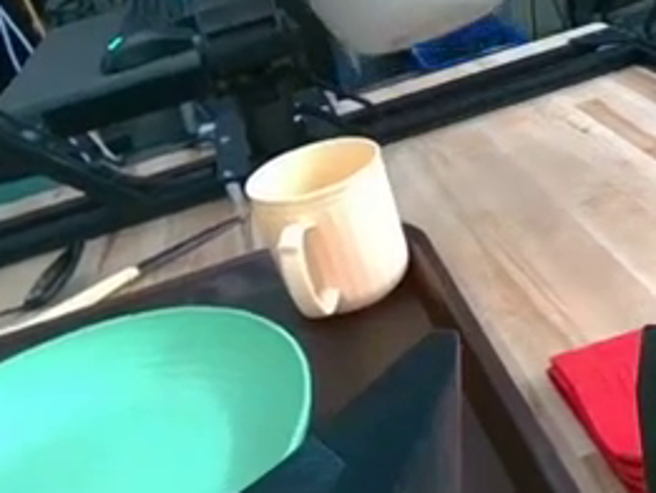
### Quick one: depth of the surface at column 13, row 109, in cm? Tell me briefly.
108.5 cm, roughly.

### Quick one: depth of the surface at column 330, row 413, in cm? Tell me briefly.
44.0 cm, roughly.

### Quick one: depth of the surface at column 511, row 89, in cm? Tell me briefly.
79.1 cm, roughly.

